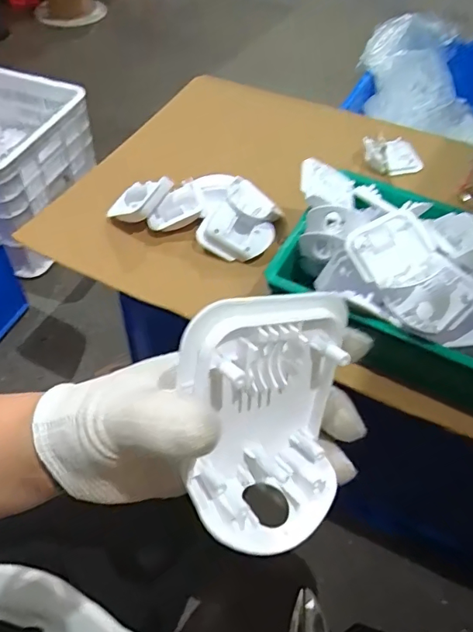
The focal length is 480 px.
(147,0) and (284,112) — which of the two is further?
(147,0)

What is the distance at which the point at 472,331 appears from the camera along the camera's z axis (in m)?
0.54

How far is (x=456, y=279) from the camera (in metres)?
0.54

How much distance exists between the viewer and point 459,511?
0.75 m

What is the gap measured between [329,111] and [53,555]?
83.3 centimetres

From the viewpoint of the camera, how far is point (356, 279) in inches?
22.44

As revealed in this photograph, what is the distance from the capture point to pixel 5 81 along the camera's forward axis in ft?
3.83

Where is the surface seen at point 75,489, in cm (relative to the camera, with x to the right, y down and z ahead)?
(-8.0, 8.6, 23.8)

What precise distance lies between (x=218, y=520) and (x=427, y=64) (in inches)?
42.81

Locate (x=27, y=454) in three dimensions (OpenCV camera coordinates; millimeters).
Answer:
(-107, 71, 245)

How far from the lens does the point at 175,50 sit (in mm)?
1750

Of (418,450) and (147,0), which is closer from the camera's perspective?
(418,450)

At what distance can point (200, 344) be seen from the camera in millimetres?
186

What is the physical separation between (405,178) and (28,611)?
771mm

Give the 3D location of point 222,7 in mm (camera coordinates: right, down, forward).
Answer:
(-54, -1218, 1894)

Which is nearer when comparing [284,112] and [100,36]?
[284,112]

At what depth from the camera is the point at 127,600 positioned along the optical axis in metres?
0.40

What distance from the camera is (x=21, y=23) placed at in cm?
185.7

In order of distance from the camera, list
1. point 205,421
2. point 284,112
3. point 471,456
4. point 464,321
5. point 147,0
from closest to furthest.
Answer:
point 205,421 < point 464,321 < point 471,456 < point 284,112 < point 147,0

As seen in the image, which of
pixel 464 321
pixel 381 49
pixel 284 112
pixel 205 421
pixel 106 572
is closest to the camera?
pixel 205 421

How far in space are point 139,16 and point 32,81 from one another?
0.98m

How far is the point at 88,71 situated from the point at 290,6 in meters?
0.81

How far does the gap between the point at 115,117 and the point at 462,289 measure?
165.1 cm
